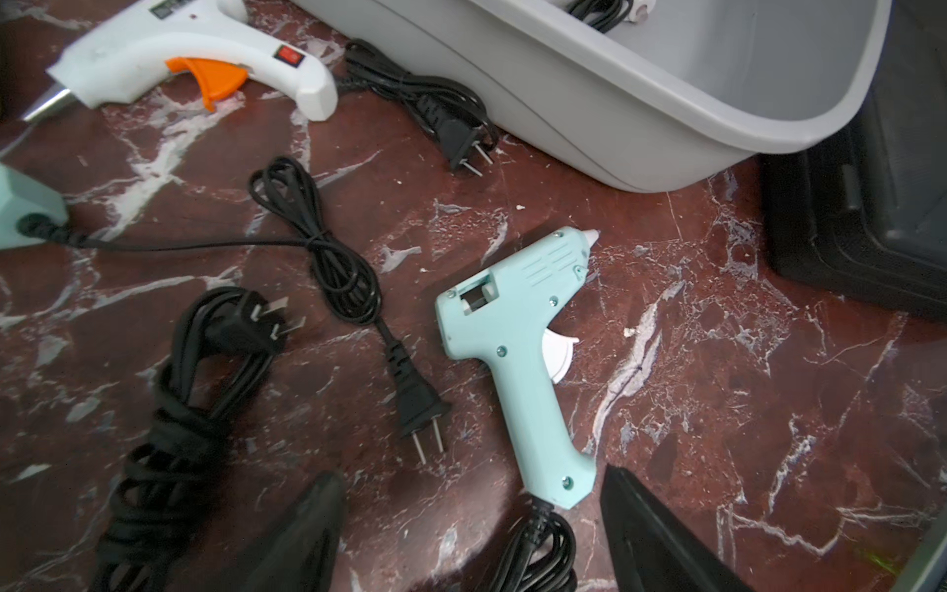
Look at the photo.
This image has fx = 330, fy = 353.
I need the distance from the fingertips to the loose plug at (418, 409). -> Something like 0.068 metres.
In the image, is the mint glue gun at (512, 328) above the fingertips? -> Yes.
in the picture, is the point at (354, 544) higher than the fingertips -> No.
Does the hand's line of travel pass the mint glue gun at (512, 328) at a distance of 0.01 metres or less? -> No
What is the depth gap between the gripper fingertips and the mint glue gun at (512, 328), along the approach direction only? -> It's 0.082 metres.
